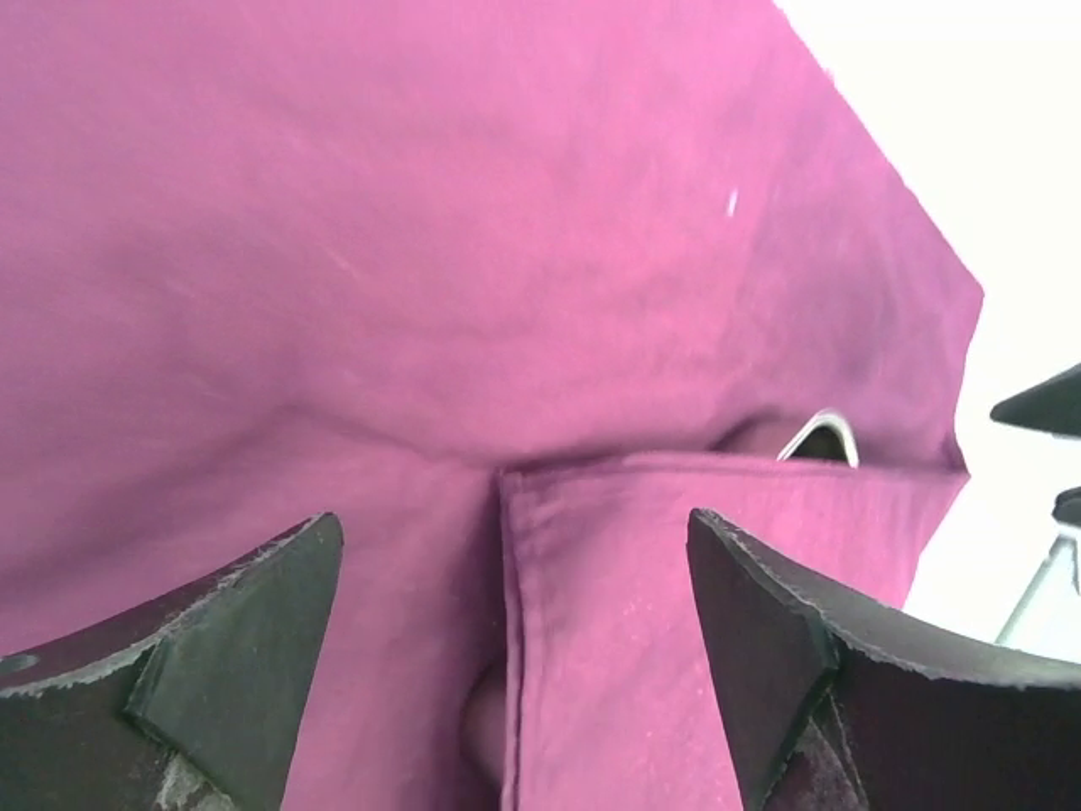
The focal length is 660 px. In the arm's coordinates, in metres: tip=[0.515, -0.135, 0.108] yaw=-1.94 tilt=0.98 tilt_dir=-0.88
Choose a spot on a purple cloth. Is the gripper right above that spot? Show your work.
Purple cloth: at (343, 257)
Going straight down, the gripper lands at: (367, 477)
Gap right in the image ≈ -0.008 m
Gap up in the image ≈ 0.071 m
Image right, in the arm's axes = (cos(yaw), sin(yaw)) = (cos(-1.94), sin(-1.94)) = (-0.361, -0.933)
Image up, in the arm's axes = (-sin(yaw), cos(yaw)) = (0.933, -0.361)
Move = gap right · image right + gap up · image up = -0.008 · (-0.361, -0.933) + 0.071 · (0.933, -0.361) = (0.069, -0.018) m
New position = tip + move = (0.515, -0.135) + (0.069, -0.018) = (0.584, -0.153) m
Distance to move = √(0.069² + (-0.018)²) = 0.071 m
Lined up (within 0.02 m)? 0.071 ≥ 0.02, so no
